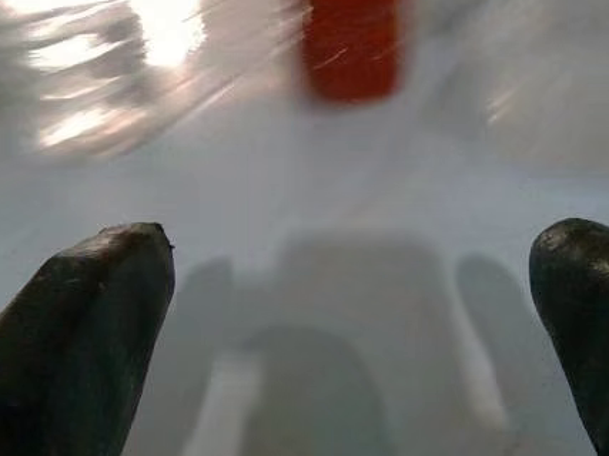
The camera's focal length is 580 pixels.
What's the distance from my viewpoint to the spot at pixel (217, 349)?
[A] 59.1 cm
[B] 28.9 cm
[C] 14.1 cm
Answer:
C
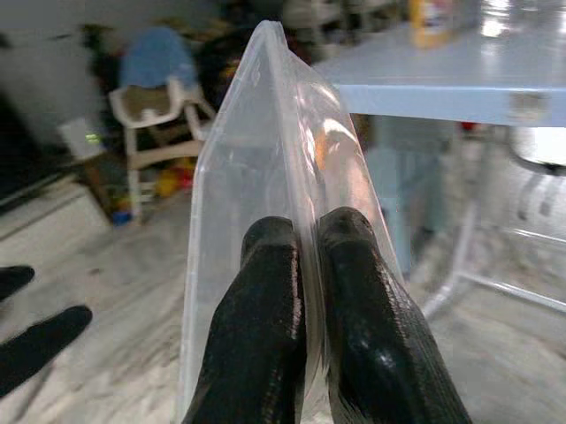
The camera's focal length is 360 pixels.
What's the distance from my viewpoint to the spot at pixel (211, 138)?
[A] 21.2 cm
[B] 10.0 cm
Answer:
A
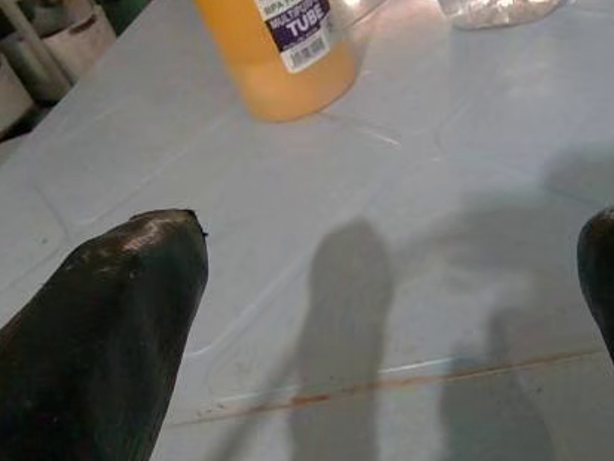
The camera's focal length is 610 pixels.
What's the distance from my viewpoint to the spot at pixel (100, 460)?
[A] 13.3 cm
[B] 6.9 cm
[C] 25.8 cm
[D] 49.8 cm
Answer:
B
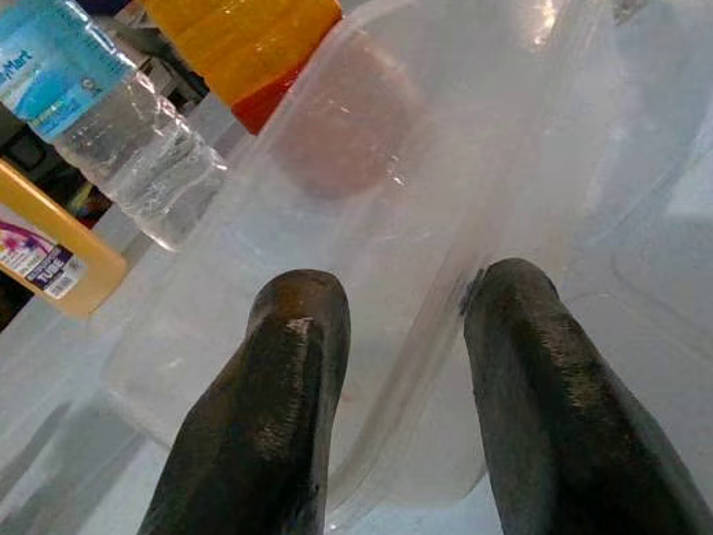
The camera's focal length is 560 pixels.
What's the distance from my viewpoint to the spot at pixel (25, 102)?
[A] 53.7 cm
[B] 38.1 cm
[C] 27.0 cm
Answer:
C
